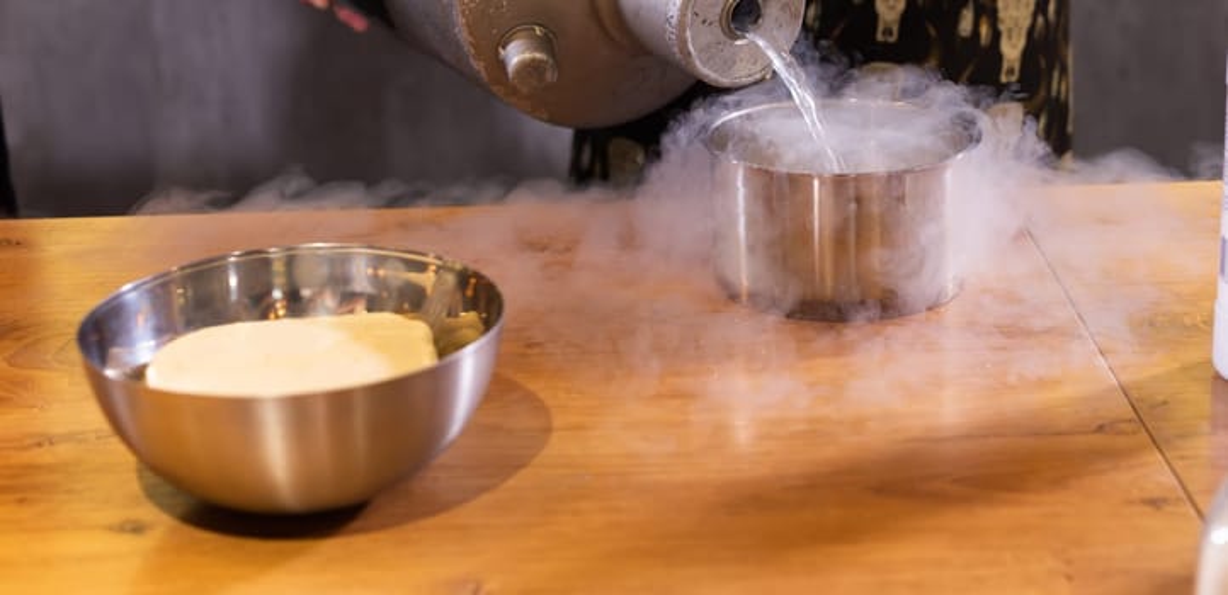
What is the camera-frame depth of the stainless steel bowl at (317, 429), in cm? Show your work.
Edges: (76, 338), (500, 338)
True size across the line of sight ≈ 23.1 cm
Size in pixels = 500 - 76 = 424 px
Focal length ≈ 2500 px
Depth = focal length × true size / size in pixels = 2500 × 23.1 / 424 = 136.2 cm
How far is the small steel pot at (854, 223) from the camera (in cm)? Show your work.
Edges: (707, 142), (970, 144)
True size across the line of sight ≈ 17.4 cm
Size in pixels = √((970 - 707)² + (144 - 142)²) = 263 px
Depth = focal length × true size / size in pixels = 2500 × 17.4 / 263 = 165.4 cm
